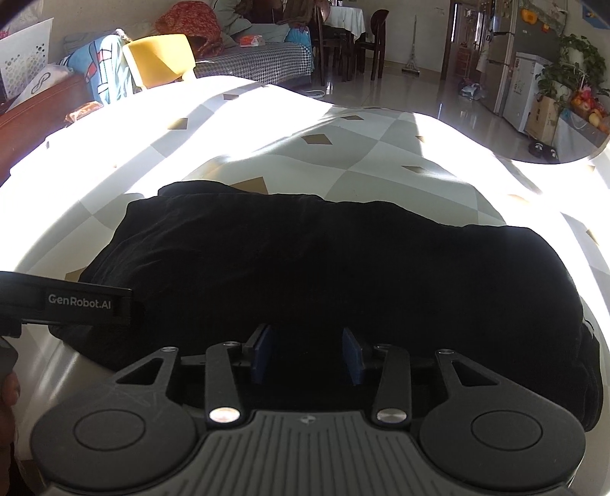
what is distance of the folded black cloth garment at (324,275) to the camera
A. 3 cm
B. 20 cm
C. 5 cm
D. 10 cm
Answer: B.
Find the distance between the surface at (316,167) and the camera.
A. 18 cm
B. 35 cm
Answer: B.
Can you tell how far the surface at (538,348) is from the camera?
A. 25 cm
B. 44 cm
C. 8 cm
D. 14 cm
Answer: D.
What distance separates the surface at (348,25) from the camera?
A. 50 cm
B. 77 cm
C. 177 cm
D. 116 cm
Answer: C.
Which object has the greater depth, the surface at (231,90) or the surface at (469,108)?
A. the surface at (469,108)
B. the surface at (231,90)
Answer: A.
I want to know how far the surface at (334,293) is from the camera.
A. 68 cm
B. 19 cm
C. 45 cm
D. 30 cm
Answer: B.
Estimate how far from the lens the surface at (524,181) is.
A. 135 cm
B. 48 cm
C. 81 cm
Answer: B.
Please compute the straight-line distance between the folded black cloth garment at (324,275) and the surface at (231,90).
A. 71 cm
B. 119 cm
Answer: A.
